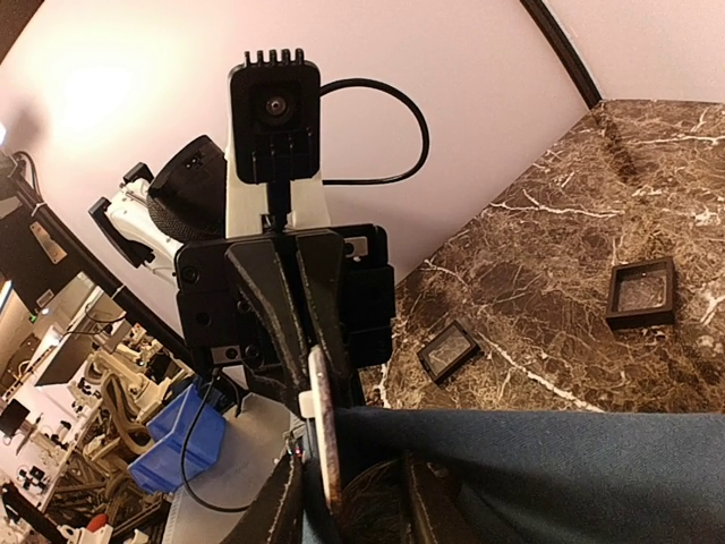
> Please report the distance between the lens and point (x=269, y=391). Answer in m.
The camera is 0.149 meters from point (x=269, y=391).
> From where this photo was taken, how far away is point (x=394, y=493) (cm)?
Close to 8.8 centimeters.
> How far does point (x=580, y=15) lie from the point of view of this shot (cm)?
Close to 51.6 centimeters.
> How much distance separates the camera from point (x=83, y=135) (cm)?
It's roughly 58.7 centimeters from the lens.
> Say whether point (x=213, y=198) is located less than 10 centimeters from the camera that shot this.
No.
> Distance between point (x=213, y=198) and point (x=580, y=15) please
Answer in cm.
Somewhere around 72.0 centimeters.
